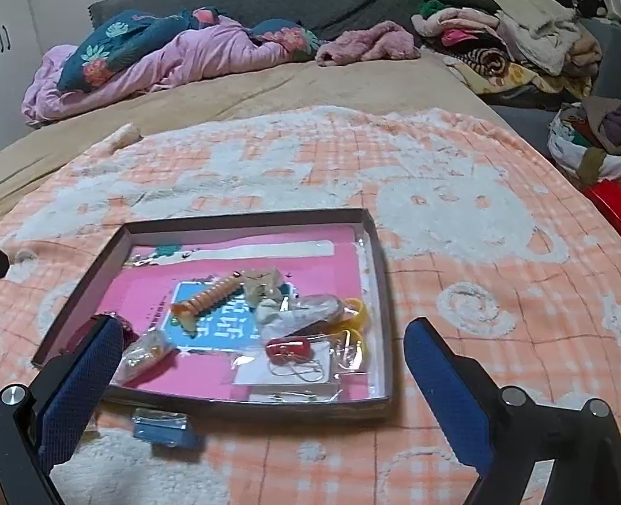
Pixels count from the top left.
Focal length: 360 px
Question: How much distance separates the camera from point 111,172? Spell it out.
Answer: sixty-three centimetres

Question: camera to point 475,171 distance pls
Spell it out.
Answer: fifty centimetres

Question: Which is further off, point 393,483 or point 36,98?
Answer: point 36,98

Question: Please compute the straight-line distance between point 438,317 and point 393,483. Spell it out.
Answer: fifteen centimetres

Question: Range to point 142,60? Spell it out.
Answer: one hundred twenty-seven centimetres

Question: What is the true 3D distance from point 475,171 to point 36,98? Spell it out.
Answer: one hundred eighty-five centimetres

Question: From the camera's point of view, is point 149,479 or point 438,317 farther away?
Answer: point 438,317

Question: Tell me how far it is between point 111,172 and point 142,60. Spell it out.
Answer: ninety-nine centimetres

